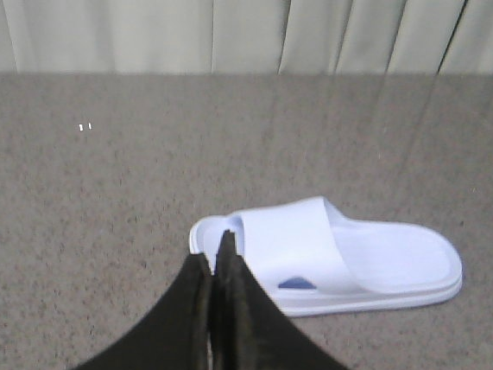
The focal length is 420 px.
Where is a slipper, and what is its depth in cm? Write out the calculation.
Pixel: (319, 261)
Edges: (321, 197), (330, 312)
Span in the image = √((330 − 321)² + (312 − 197)²) = 115 px
Real span ≈ 9.7 cm
Depth = focal length × real span / span in the image = 420 × 9.7 / 115 = 35.4 cm
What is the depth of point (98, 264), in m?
0.386
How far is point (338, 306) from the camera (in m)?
0.348
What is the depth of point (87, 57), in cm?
70.1
